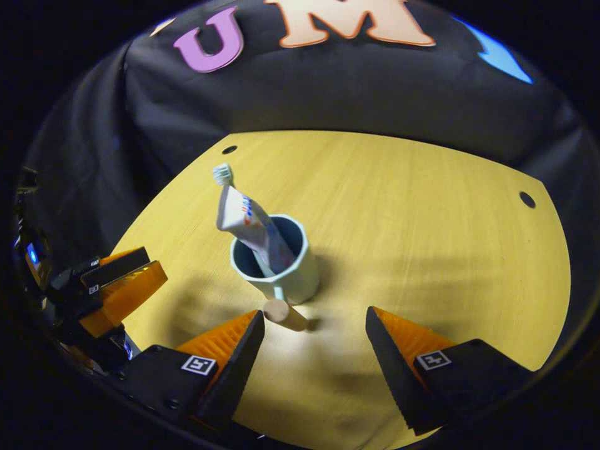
What is the true 3D distance from the cup seen at (282,278) to the spot at pixel (462,339) (centimeters)? 22.9
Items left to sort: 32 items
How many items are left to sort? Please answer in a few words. 32 items.
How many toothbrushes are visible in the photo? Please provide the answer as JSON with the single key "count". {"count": 1}
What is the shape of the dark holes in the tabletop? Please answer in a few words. Round.
If you measured straight from the spot at pixel (187,167) to the spot at pixel (347,103) with a ruler, what would you get (centimeters)? 51.6
whats closer to the camera the spot at pixel (247,167) or the cup seen at (282,278) cup seen at (282,278)
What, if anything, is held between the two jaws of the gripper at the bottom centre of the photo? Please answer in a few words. Nothing; the jaws are open.
What is the depth value of the spot at pixel (462,339) (centimeters)? 13.9
